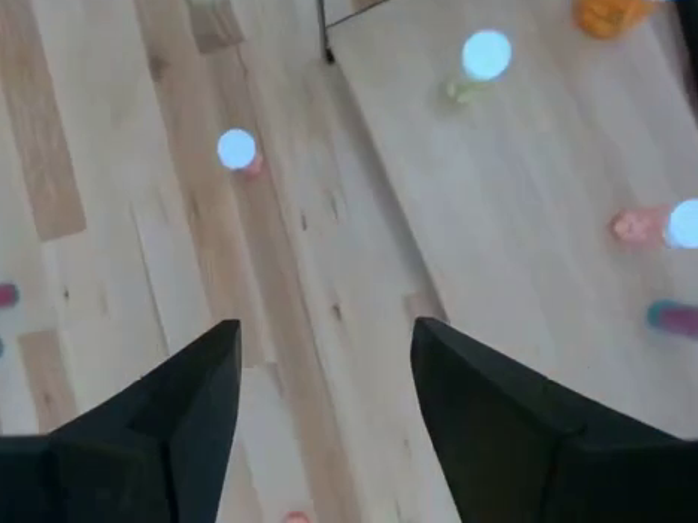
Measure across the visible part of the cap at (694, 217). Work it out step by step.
True span ~ 2.6 cm
Opposite edges: (694, 200), (694, 248)
Apparent span = 248 - 200 = 48 px
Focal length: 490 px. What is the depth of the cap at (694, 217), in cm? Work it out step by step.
Distance from the camera = focal length * true span / apparent span = 490 * 2.6 / 48 = 26.5 cm
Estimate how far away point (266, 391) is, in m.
0.400
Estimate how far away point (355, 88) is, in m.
0.343
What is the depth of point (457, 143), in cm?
33.6
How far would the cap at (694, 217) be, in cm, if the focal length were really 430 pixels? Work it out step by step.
Distance from the camera = focal length * true span / apparent span = 430 * 2.6 / 48 = 23.3 cm
